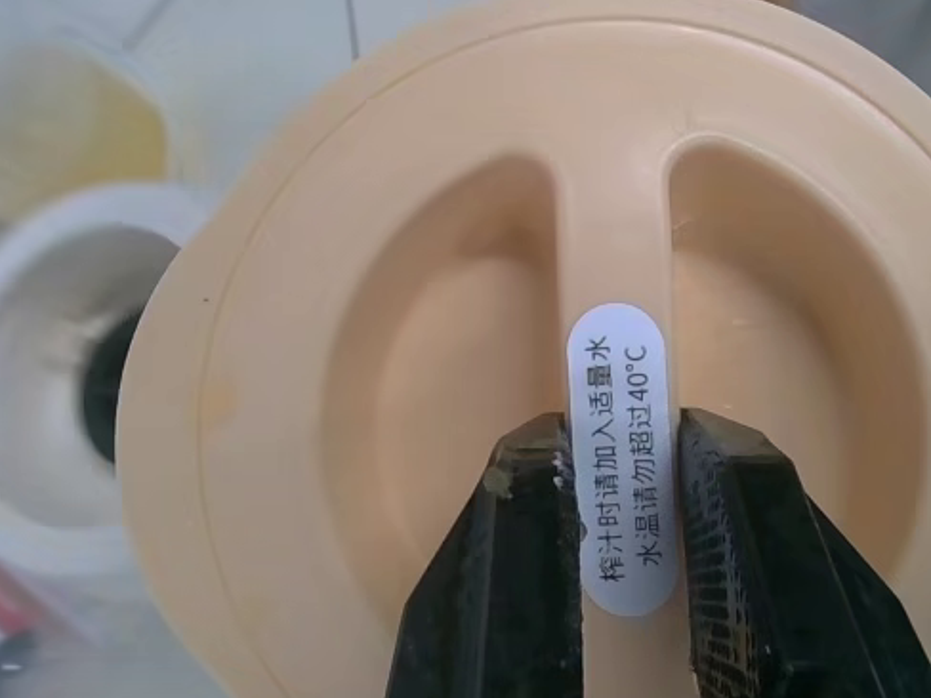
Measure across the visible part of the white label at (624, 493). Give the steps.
Real span ≈ 4.1 cm
Endpoints: (612, 304), (633, 614)
Span in the image = √((633 − 612)² + (614 − 304)²) = 311 px
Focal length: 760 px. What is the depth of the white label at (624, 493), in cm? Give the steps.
Distance = focal length × real span ÷ span in the image = 760 × 4.1 ÷ 311 = 10.0 cm
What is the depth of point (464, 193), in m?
0.114
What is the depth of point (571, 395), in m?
0.101
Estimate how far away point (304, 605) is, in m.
0.103
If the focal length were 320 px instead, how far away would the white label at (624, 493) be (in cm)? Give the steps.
Distance = focal length × real span ÷ span in the image = 320 × 4.1 ÷ 311 = 4.2 cm
